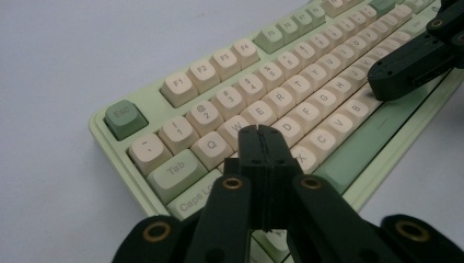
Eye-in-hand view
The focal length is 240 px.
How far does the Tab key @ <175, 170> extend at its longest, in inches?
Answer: 1
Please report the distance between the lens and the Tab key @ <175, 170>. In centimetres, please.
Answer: 12
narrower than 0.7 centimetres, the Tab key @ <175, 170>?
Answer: no
